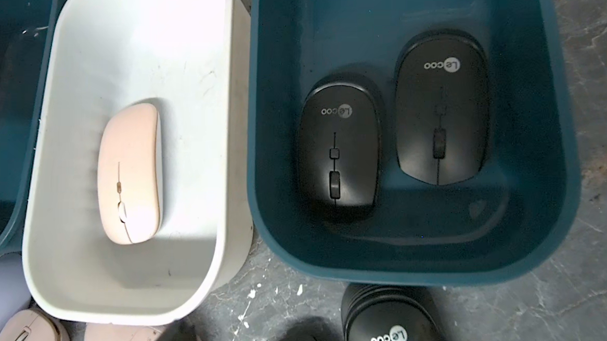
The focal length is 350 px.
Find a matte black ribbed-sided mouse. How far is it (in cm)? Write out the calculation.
Location: (339, 119)
Opposite edges: (297, 150), (379, 150)
Size in pixels = 379 − 297 = 82 px
Real size ≈ 5.4 cm
Distance = focal length × real size ÷ size in pixels = 350 × 5.4 ÷ 82 = 23.0 cm
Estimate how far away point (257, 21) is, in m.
0.22
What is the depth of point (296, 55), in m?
0.27
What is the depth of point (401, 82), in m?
0.23
